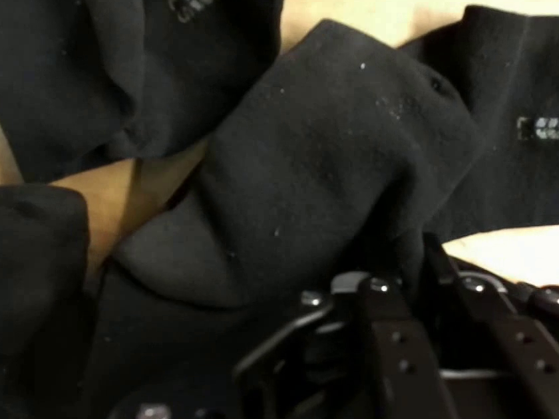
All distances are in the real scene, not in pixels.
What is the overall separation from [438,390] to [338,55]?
4.33 inches

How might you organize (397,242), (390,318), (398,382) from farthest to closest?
(397,242) > (390,318) > (398,382)

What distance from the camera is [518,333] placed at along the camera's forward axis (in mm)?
97

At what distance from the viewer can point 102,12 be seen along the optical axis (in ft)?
0.56

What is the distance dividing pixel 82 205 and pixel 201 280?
2.20 inches

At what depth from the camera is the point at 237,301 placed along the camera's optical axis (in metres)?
0.16

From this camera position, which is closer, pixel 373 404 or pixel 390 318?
pixel 373 404

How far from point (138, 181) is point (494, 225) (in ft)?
0.46

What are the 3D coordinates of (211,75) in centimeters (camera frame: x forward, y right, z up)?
(18.2, -2.5, 4.9)

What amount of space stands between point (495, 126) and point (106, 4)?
140mm

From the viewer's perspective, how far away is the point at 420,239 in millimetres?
152

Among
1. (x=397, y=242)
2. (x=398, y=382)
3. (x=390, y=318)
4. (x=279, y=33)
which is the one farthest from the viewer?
(x=279, y=33)

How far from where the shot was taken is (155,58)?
180 mm

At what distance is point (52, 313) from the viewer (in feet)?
0.58

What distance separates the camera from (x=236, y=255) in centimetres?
15.6

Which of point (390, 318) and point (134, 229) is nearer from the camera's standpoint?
point (390, 318)

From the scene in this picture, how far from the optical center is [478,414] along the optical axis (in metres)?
0.08

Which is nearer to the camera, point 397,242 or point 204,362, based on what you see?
point 204,362

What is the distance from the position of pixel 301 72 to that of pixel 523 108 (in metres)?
0.08

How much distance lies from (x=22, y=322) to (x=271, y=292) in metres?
0.09

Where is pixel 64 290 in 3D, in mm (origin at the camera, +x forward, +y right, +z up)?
(179, -76, -29)

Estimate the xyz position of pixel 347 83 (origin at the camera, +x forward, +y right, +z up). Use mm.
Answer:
(153, 22, 40)

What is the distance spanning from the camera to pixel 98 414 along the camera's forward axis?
148mm
